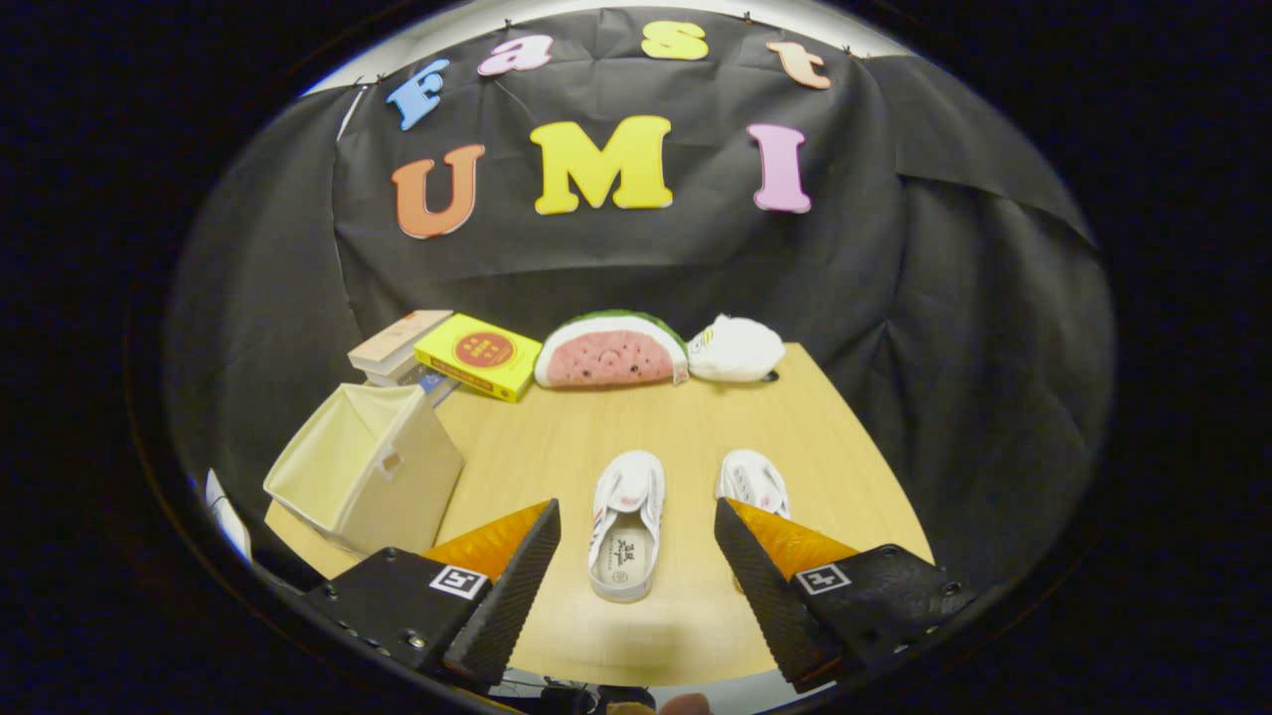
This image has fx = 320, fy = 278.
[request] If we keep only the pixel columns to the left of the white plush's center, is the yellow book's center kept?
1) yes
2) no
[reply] 1) yes
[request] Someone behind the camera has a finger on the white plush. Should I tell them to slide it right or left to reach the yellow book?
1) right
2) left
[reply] 2) left
